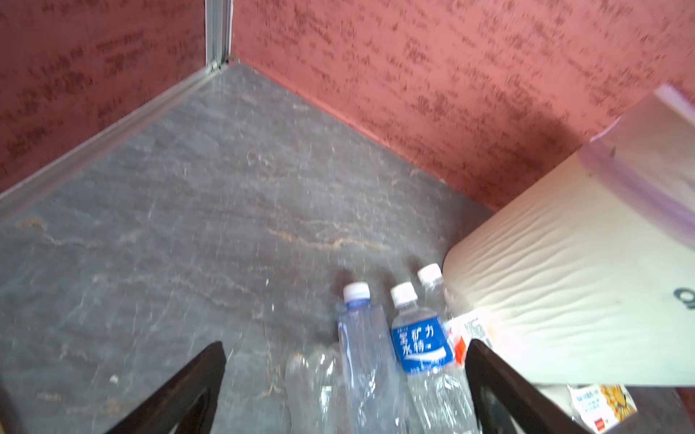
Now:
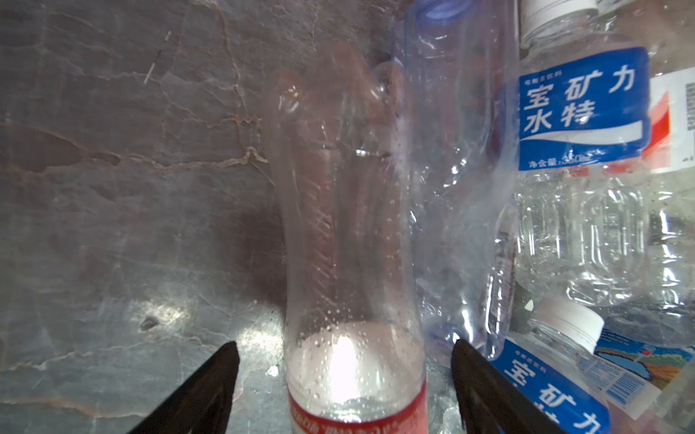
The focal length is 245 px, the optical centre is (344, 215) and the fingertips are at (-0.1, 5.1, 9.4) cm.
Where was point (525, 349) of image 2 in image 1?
out of view
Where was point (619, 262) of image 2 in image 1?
[464, 422]
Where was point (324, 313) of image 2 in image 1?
out of view
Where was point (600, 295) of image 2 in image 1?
out of view
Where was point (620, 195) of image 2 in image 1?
[450, 383]
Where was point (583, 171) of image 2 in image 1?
[431, 373]
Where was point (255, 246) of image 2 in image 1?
out of view
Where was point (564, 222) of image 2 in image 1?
[433, 401]
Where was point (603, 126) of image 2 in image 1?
[430, 350]
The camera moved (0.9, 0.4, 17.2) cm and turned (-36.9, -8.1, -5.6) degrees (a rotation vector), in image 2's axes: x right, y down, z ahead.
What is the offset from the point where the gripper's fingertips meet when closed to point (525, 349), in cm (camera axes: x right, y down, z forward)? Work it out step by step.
Same point in image 1: out of view, so can't triangulate
Estimated depth ≈ 13.8 cm
Right of the camera ≈ 10.2 cm
Down from the camera ≈ 7.1 cm
From the fingertips = (right, down, depth) − fingertips = (10.2, 7.1, 13.8) − (-0.1, 5.1, 9.4) = (10.3, 2.0, 4.4) cm
Would the fingertips close on that exact spot? no
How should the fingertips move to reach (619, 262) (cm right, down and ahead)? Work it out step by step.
Same point in image 1: (464, 422)
Lens distortion: small
With the camera's turn undone = (464, 422) rotated by (36.9, 8.1, 5.6) degrees = (462, 244)
Shift in x = 462 − 619 = -157 px
Pixels from centre = 462 − 344 = 118 px
Depth = (focal length × move right − pixels from centre × move ahead) / shift = (245 × 0.9 − 118 × 17.2) / (-157) = (220.5 − 2029.6) / (-157) = -1809.1 / (-157) = 11.5 cm
Right of the camera = (x − centre x) × depth / focal length = (619 − 344) × 11.5 / 245 = 12.9 cm
Down from the camera = (y − centre y) × depth / focal length = (262 − 215) × 11.5 / 245 = 2.2 cm
From the fingertips = (right, down, depth) − fingertips = (12.9, 2.2, 11.5) − (-0.1, 5.1, 9.4) = (13.0, -2.9, 2.1) cm
Would the fingertips close on that exact spot? no
